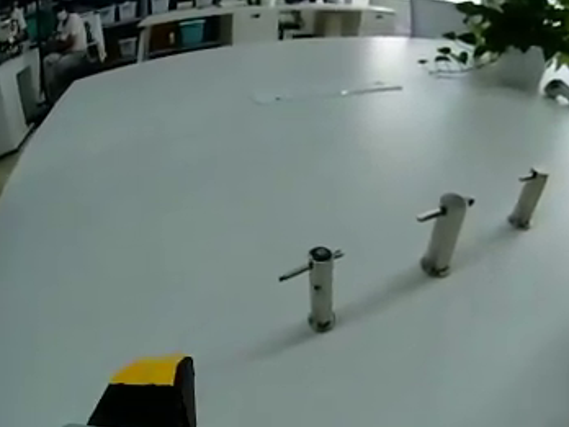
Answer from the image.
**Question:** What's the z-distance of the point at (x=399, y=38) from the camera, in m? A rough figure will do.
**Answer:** 1.18 meters, roughly.

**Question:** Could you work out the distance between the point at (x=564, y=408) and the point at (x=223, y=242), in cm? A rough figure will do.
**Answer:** About 29 centimeters, straight-line.

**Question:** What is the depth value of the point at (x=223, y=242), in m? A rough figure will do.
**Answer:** Its depth is about 0.29 meters.

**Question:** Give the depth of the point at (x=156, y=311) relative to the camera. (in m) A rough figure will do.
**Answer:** The depth is 0.24 meters.

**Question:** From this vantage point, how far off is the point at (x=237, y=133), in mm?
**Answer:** Around 463 millimeters.

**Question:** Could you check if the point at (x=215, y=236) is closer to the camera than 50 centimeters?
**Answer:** yes

